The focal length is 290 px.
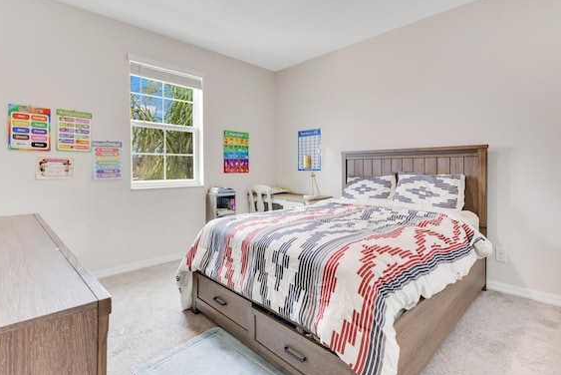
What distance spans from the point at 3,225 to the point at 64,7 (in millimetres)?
2246

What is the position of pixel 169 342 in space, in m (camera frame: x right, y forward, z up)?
(-0.68, 1.85, -0.95)

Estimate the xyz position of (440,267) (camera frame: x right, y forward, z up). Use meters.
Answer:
(0.86, 1.55, -0.43)

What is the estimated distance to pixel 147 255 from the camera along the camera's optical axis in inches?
129

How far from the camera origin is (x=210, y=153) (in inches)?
147

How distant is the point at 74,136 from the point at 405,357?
3.12m

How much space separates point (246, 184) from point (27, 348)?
3.64m

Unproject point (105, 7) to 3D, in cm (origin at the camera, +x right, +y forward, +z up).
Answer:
(-163, 273, 168)

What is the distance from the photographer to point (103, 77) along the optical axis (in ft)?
9.55

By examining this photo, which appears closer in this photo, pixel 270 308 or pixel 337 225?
pixel 270 308

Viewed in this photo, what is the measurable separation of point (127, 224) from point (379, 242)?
8.73 ft

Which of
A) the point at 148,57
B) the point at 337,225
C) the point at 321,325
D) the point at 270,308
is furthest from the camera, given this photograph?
the point at 148,57

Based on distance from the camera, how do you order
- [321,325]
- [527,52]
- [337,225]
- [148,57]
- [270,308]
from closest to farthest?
[321,325], [270,308], [337,225], [527,52], [148,57]

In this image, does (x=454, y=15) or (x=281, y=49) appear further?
(x=281, y=49)

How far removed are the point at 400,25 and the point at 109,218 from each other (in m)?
3.60

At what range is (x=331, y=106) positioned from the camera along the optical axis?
12.3ft

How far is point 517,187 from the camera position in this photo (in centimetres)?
240

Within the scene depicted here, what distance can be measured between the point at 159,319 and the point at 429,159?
270 centimetres

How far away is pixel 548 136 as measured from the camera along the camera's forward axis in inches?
87.7

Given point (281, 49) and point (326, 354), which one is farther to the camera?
point (281, 49)

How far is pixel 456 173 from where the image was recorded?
103 inches

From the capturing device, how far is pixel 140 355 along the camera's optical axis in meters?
1.74

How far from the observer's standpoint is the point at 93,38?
9.29 ft
